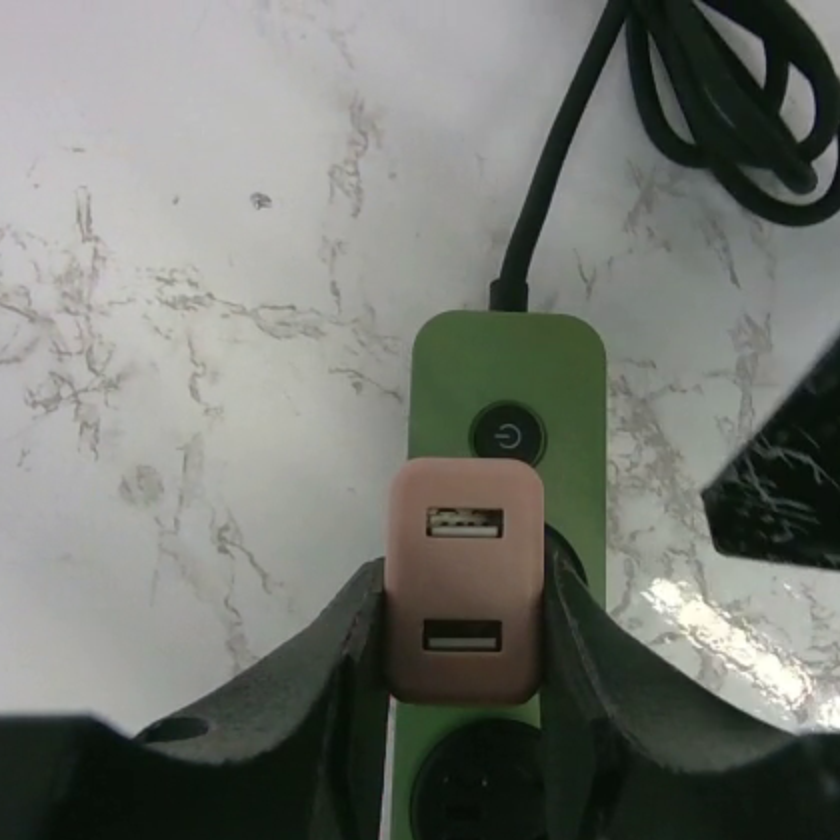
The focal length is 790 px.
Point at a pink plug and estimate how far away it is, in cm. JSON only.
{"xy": [465, 603], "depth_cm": 12.3}
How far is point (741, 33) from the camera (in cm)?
25.5
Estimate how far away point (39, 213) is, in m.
0.247
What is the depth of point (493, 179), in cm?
24.9
